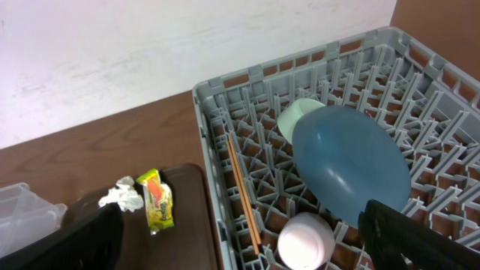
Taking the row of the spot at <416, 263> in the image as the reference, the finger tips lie above it.
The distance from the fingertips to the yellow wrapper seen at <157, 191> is 431 millimeters.
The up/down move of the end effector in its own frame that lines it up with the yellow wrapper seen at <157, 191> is 236 millimeters down.
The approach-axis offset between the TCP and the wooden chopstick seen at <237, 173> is 322 millimeters.
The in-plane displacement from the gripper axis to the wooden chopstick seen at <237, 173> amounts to 3 millimeters to the left and 193 millimeters down.
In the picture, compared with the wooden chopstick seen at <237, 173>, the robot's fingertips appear lower.
